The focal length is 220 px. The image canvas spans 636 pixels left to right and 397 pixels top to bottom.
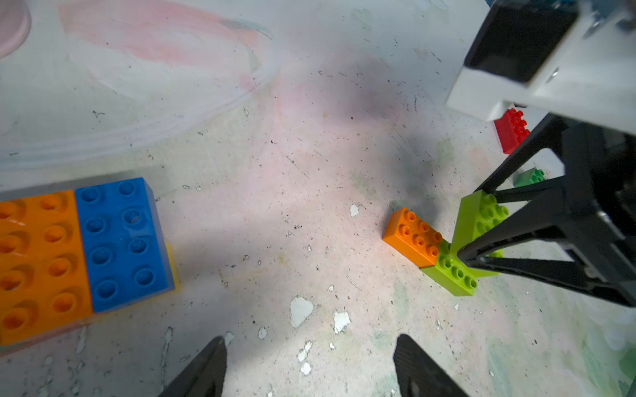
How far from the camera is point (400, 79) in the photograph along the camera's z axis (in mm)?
302

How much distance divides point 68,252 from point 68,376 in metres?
0.071

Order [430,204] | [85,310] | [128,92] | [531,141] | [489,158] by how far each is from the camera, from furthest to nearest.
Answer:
[489,158] > [430,204] > [128,92] > [531,141] > [85,310]

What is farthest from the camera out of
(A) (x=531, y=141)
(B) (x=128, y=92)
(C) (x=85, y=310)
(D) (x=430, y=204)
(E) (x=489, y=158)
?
(E) (x=489, y=158)

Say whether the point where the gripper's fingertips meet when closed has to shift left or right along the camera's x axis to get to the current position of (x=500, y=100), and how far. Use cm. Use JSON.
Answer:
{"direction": "right", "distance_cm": 8.2}

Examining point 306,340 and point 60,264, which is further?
point 306,340

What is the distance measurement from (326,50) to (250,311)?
28.3cm

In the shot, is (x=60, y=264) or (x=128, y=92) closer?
(x=60, y=264)

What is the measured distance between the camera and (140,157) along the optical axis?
0.560ft

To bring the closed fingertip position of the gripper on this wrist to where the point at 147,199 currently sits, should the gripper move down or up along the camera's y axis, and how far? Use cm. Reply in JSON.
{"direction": "up", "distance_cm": 5.7}

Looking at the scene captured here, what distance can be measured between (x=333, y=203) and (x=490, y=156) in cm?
26.3

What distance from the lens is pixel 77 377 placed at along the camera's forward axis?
125 millimetres

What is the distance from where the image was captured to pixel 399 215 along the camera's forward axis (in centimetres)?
21.0

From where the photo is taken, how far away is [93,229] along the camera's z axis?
0.383 feet

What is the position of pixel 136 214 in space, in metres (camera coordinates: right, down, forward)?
(-0.098, 0.001, 0.125)

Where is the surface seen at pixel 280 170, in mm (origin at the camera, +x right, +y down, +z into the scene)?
(-28, -35, 204)

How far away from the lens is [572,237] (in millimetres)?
106

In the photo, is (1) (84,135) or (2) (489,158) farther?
(2) (489,158)

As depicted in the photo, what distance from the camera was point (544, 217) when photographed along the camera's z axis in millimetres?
116

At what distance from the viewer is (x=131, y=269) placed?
11.7cm

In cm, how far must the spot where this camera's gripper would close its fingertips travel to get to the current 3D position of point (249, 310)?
8.2

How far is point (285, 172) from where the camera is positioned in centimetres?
20.5

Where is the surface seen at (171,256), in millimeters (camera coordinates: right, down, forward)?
(-98, 29, 157)

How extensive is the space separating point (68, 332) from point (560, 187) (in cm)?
28.5

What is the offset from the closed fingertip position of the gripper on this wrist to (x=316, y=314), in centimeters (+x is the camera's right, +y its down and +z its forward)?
(0.5, 2.5, 8.1)

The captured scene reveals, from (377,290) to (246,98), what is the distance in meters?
0.209

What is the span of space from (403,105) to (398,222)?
0.165 metres
